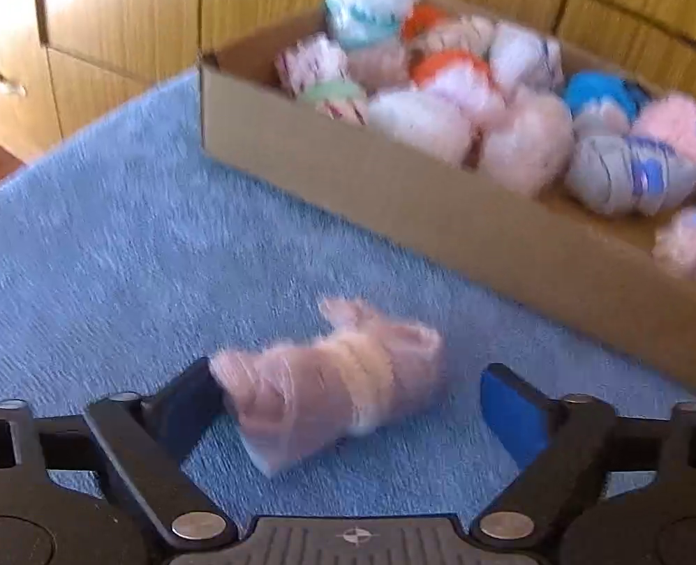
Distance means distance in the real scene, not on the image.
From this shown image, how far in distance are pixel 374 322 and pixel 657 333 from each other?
0.356 feet

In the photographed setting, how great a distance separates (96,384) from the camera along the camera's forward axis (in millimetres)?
144

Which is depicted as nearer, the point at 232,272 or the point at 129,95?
the point at 232,272

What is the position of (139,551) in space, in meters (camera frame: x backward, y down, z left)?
(-0.054, 0.034, 0.026)

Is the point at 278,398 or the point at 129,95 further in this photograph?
the point at 129,95

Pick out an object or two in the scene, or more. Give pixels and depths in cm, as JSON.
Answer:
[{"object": "pink sock roll", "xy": [336, 386], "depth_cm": 12.8}, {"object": "cardboard box", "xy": [427, 211], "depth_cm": 18.2}]

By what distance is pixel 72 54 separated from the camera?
0.599 meters

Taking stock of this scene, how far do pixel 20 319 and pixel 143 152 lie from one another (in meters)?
0.102

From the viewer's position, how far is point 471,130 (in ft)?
0.662

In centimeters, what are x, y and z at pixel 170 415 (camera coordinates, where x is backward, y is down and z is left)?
(-10.3, 2.8, 3.7)

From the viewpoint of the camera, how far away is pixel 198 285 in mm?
176

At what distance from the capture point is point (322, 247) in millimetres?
195

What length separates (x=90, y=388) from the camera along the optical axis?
0.142 metres

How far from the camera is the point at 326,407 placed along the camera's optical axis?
4.97 inches

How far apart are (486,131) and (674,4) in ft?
0.649

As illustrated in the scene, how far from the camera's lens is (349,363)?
0.132 m

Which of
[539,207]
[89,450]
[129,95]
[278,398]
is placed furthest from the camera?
[129,95]

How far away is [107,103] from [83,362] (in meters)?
0.598
